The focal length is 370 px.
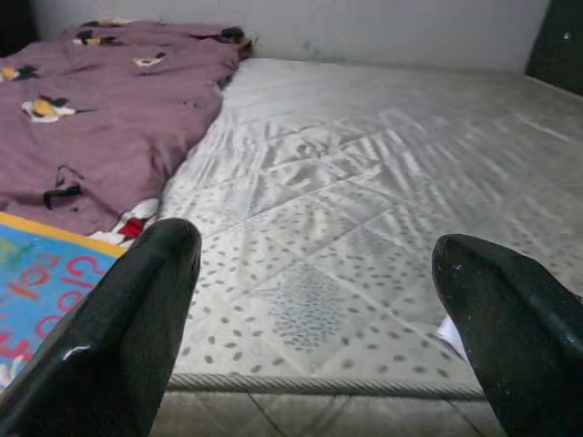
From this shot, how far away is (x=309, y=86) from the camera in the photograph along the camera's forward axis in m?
1.045

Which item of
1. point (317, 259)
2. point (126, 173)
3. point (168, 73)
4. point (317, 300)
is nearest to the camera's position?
point (317, 300)

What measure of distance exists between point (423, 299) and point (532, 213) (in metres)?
0.273

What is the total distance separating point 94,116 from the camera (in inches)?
26.27

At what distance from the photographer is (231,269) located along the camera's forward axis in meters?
0.372

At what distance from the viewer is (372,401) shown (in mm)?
269

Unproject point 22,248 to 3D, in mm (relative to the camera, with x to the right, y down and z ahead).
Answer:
(-244, 28, 333)

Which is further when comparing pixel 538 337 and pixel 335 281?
pixel 335 281

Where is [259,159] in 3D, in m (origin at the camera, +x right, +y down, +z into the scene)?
(-0.055, -0.095, 0.601)

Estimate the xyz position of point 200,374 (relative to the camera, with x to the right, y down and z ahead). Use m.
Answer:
(-0.068, 0.116, 0.273)

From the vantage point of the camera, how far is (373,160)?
62.6cm

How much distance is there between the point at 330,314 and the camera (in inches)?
12.95

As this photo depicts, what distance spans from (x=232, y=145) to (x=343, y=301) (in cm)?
39.6

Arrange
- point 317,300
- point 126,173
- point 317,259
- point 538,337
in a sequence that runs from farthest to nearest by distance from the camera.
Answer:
point 126,173
point 317,259
point 317,300
point 538,337

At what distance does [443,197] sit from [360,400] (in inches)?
13.88

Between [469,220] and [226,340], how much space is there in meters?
0.349

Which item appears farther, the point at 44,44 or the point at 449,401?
the point at 44,44

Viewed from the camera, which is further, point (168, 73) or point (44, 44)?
point (44, 44)

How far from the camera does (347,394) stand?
270mm

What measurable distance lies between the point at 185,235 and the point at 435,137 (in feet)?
2.472

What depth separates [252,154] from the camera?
617mm

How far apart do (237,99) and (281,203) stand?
0.489 metres

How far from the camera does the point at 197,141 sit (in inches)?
25.35
